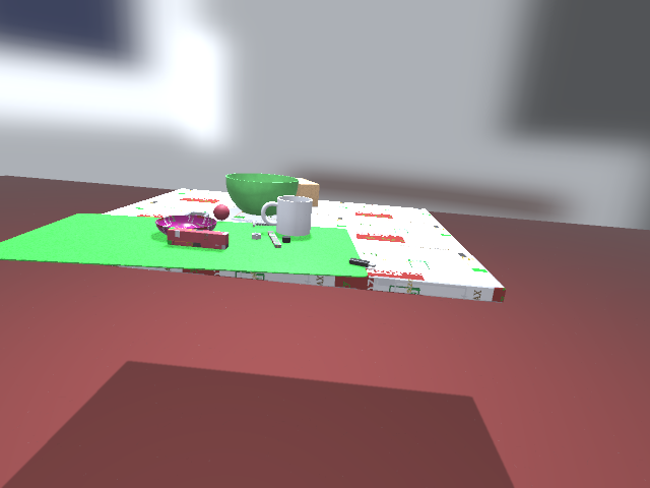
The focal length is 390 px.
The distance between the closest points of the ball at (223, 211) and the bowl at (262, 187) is 0.060 metres.
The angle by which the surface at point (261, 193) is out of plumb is 11 degrees.
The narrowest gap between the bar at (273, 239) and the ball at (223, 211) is 0.143 metres.
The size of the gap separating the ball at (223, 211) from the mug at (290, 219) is 0.118 metres.
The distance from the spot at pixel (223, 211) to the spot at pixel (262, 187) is 0.121 metres.
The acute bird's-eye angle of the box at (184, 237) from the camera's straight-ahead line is 87 degrees.
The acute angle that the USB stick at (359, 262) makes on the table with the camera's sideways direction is 22 degrees.
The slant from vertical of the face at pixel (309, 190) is 0 degrees.
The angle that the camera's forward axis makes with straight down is 74 degrees.
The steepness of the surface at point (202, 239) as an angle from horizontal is 90 degrees.
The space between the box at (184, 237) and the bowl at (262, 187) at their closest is 0.274 metres.
